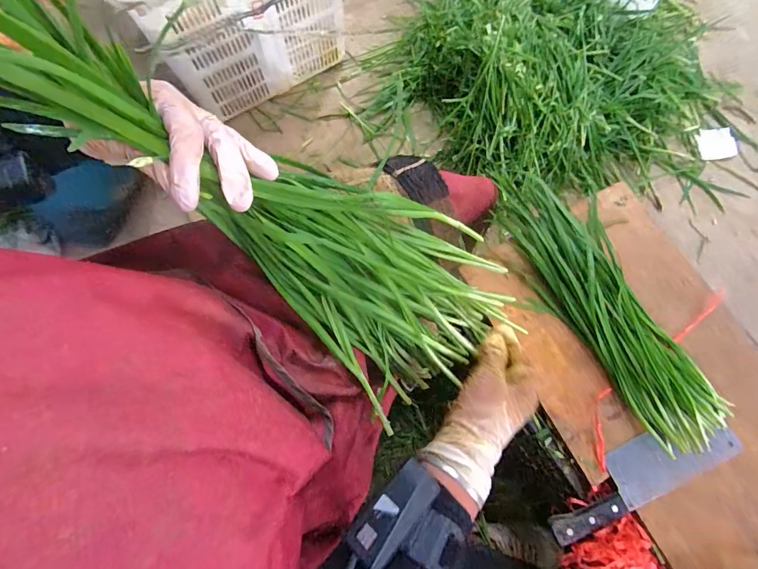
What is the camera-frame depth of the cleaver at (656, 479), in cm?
49.4
